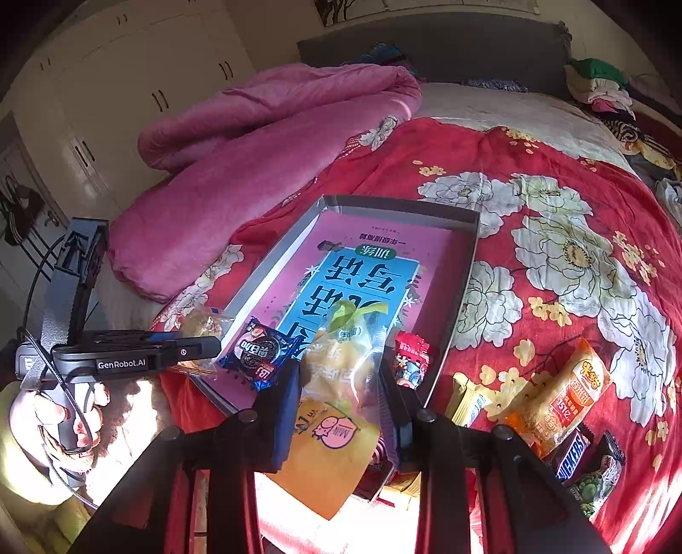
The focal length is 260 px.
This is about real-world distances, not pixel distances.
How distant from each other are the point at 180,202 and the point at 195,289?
157mm

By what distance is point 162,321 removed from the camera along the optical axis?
1.136 feet

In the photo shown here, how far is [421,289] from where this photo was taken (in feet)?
0.823

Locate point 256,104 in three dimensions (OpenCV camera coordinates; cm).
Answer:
(-23.1, -55.0, 56.7)

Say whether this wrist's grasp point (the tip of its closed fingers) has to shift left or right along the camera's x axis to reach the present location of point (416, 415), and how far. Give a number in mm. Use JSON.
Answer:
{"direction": "right", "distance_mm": 25}

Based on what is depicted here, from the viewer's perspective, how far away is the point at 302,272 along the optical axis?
0.314m

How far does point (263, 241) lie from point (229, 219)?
0.259ft

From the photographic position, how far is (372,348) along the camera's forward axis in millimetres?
107

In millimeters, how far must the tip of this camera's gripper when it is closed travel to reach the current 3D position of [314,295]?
164

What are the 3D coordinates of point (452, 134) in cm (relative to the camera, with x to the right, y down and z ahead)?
(26.0, -37.0, 46.7)

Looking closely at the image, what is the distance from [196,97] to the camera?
157.6cm

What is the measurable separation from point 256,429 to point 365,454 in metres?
0.042

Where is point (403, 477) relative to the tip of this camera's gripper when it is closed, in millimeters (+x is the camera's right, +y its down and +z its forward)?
(40, 78, 5)

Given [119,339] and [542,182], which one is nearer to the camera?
[119,339]

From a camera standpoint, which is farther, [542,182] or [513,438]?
[542,182]

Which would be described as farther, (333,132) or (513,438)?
(333,132)

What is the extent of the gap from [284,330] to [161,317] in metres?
0.245

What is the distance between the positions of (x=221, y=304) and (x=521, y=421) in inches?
14.31

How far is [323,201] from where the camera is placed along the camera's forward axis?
0.362 metres

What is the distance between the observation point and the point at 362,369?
0.103 meters

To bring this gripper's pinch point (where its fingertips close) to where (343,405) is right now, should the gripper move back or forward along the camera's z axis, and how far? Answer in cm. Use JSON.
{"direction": "back", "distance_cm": 3.1}

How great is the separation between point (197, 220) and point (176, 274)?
0.313 ft

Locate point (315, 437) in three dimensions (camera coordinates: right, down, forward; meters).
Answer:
(-0.009, 0.054, 0.091)

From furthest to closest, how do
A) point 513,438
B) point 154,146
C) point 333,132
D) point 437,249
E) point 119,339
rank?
point 154,146 > point 333,132 > point 437,249 > point 119,339 > point 513,438

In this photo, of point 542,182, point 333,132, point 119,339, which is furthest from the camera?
point 333,132

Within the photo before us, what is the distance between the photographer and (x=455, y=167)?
15.14 inches

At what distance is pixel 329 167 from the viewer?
0.462 meters
